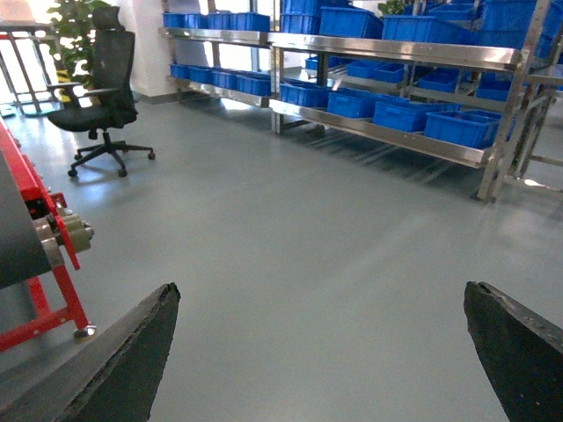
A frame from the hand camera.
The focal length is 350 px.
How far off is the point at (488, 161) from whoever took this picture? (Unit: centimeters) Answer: 213 cm
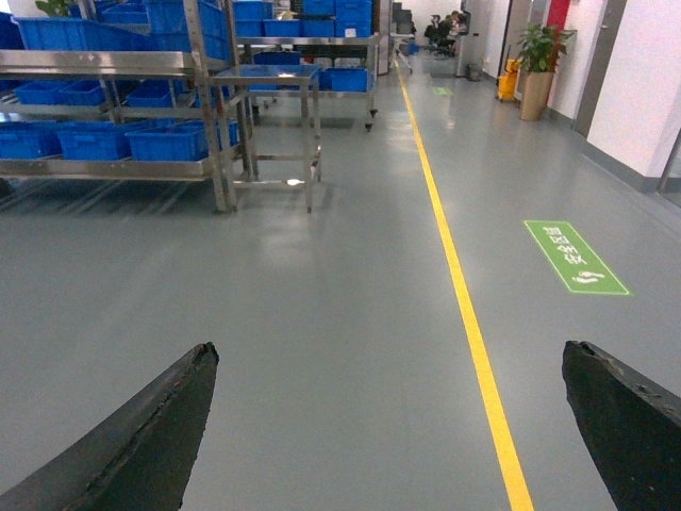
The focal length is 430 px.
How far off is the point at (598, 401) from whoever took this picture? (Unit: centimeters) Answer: 9 cm
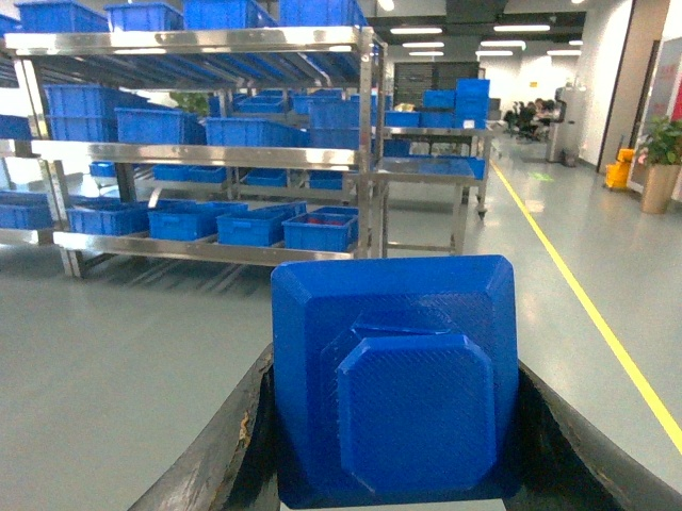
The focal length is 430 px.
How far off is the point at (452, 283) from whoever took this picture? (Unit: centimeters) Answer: 8 cm
